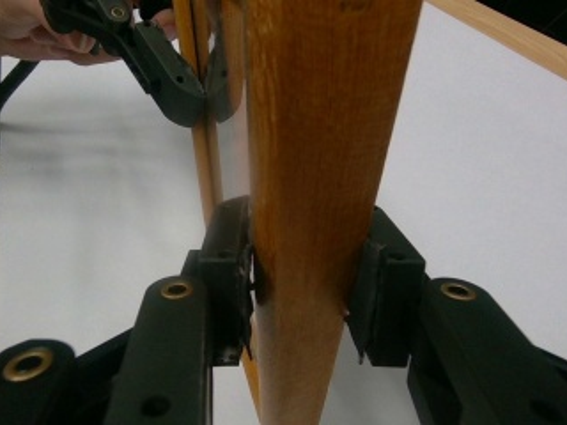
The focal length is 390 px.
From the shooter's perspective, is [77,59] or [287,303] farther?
[77,59]

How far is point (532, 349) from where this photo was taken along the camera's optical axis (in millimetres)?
58

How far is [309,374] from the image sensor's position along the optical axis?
0.105 m

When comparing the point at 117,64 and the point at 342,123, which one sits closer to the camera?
the point at 342,123

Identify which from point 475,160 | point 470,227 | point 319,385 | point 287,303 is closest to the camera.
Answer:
point 287,303

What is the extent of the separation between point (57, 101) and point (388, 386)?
0.387 m

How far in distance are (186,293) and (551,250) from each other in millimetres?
263

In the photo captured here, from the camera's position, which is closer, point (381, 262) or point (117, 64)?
point (381, 262)

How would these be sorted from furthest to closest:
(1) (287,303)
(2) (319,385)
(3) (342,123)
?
(2) (319,385)
(1) (287,303)
(3) (342,123)

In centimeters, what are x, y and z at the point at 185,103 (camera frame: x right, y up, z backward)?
(-3.9, 4.3, -15.0)

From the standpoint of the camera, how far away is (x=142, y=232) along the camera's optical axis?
10.44 inches

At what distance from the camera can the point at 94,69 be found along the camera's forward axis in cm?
41.1

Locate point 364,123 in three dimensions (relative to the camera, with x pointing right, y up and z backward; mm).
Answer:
(13, 15, -64)

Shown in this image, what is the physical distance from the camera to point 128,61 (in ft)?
0.507

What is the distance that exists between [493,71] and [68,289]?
1.380 ft

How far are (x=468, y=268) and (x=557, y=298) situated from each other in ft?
0.157

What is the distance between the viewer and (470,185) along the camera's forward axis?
291mm

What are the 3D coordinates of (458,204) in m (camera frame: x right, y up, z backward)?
(0.122, 0.006, -0.279)

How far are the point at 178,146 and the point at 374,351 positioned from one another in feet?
0.922

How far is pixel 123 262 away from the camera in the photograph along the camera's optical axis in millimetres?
249

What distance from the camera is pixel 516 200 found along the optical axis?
0.281 m

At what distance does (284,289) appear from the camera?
0.082 m
